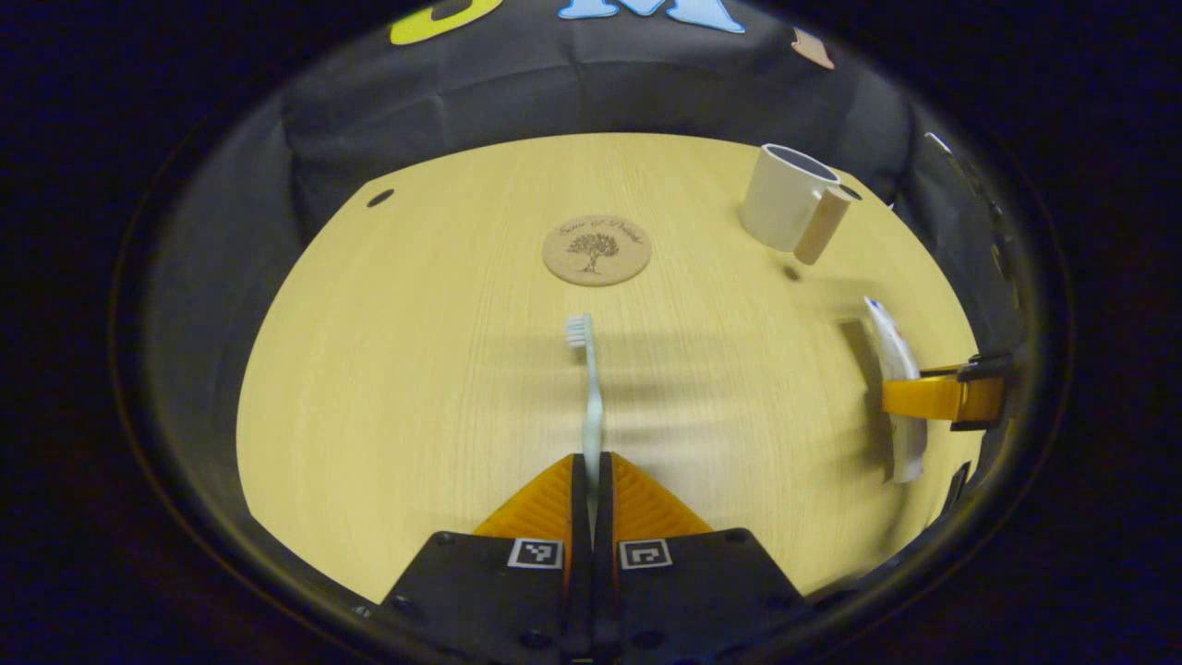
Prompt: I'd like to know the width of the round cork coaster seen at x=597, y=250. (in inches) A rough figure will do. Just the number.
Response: 4

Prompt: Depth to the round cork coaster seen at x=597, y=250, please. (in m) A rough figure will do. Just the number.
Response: 0.25

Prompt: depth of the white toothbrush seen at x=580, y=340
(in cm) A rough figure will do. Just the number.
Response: 18

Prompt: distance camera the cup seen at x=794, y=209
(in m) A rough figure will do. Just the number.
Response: 0.21

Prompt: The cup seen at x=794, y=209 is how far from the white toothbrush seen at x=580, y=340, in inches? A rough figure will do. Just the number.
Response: 10

